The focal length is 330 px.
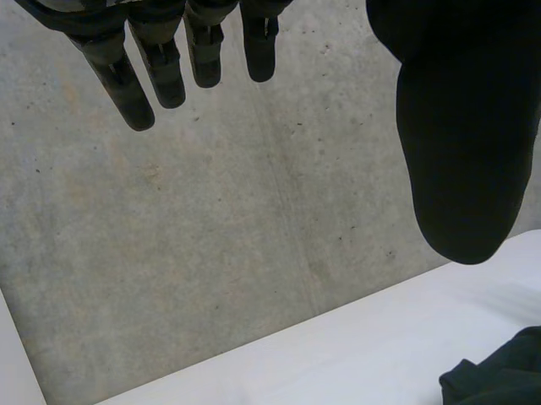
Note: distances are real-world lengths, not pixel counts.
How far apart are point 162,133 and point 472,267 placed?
29.64 inches

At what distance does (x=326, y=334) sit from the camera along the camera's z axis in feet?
2.219

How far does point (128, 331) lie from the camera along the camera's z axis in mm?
660

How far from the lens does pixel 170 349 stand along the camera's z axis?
0.681 m

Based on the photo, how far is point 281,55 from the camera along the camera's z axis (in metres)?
0.701

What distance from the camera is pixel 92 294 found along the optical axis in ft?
2.098

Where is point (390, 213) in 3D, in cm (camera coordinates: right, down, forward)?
(28.1, 1.8, 78.0)

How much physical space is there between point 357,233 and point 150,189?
45.8 centimetres

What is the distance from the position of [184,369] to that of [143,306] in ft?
0.513

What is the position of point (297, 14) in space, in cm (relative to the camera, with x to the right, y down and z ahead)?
(5.5, -40.8, 70.4)

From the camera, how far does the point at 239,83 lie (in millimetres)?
684

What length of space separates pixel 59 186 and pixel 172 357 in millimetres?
406

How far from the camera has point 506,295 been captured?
648mm

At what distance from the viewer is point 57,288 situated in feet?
2.047

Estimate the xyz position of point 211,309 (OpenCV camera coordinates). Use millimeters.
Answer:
(-125, 219, 696)

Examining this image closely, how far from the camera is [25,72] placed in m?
0.585

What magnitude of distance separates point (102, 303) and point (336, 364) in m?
0.459

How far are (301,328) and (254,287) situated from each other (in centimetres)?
13.5
